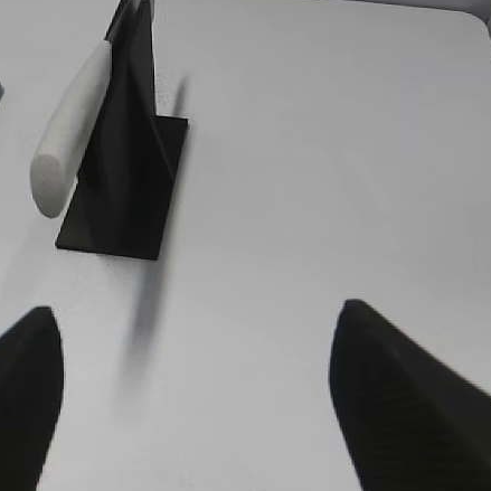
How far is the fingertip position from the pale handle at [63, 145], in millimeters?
Approximately 195 mm.
